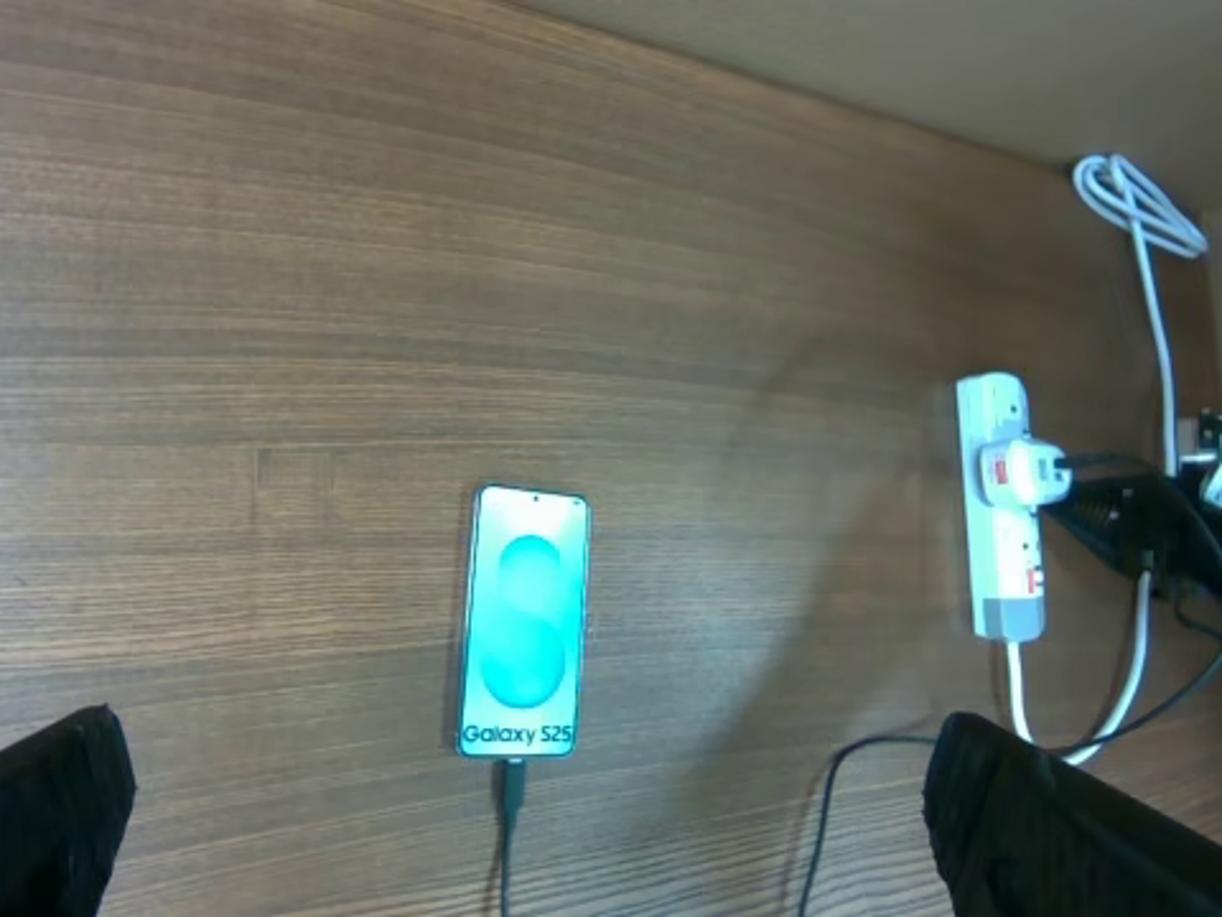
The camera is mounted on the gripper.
(1) Please estimate the real-world length of the phone, taking its longest visible dimension. Reply in plain English.
Solution: Around 14.4 centimeters long.
(2) Which is at a greater distance from the camera, the white adapter at column 994, row 421 or the phone? Reply in plain English.
Solution: The white adapter is the more distant one.
(3) The phone at column 530, row 526 is how far from the white adapter at column 994, row 421? Reply in plain English.
Solution: I'd say 39.5 centimeters.
